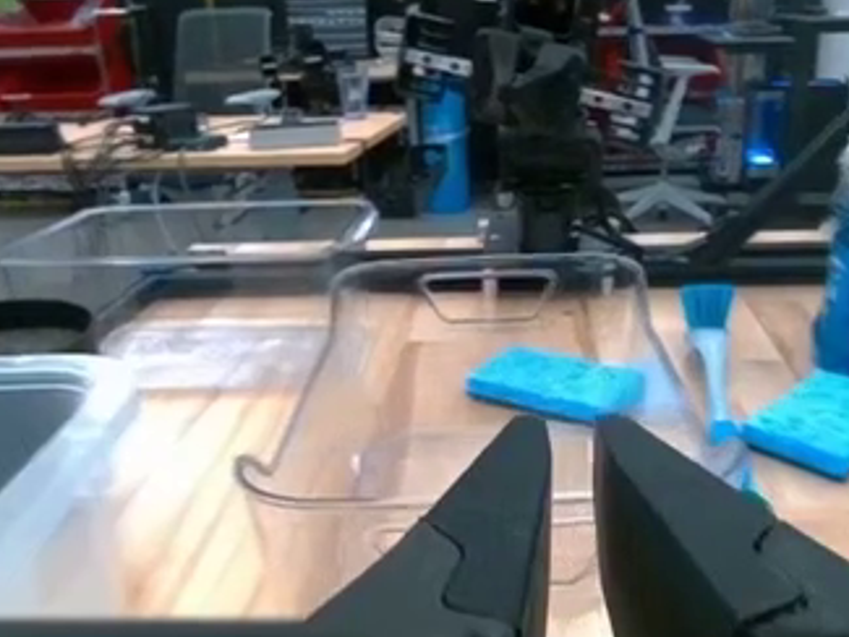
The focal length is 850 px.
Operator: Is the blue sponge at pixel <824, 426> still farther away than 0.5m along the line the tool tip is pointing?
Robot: nope
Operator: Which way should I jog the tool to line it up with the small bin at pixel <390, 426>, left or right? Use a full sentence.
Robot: Relative to the gripper, the small bin at pixel <390, 426> is on the left.
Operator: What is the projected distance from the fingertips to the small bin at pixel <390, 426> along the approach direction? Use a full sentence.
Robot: In the pointing direction, the distance still to close between the jaws and the small bin at pixel <390, 426> is 0.372m.
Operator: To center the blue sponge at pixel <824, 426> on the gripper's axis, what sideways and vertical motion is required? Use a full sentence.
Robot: The sideways and vertical offset from the gripper's axis to the blue sponge at pixel <824, 426> is 0.173m to the right and 0.168m down.
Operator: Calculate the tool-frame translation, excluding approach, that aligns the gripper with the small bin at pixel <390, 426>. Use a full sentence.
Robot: To line the gripper up with the small bin at pixel <390, 426> in its own frame, it should move 0.078m to the left and 0.189m down.
